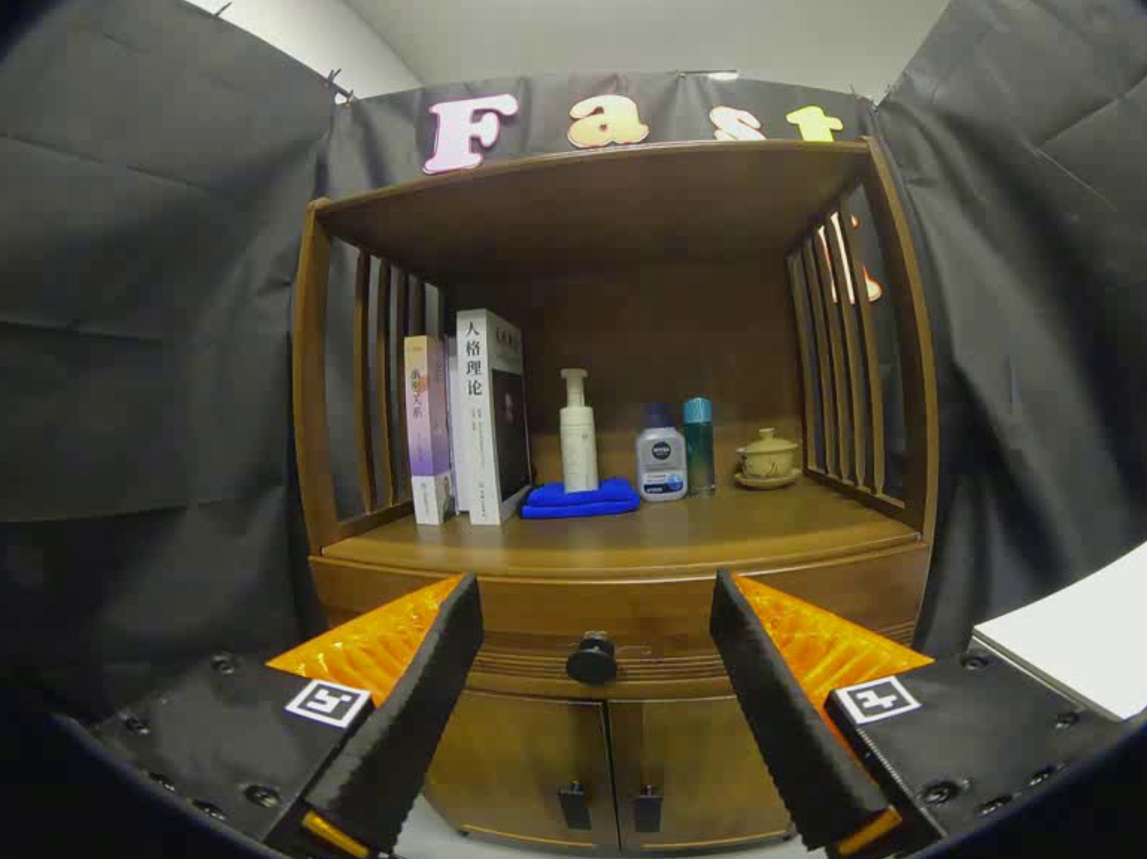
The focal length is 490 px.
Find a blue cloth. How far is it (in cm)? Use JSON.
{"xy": [615, 498], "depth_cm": 54.6}
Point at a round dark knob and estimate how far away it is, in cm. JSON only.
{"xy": [588, 662], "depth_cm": 31.7}
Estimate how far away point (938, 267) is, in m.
1.081
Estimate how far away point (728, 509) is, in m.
0.522
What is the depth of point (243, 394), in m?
0.798
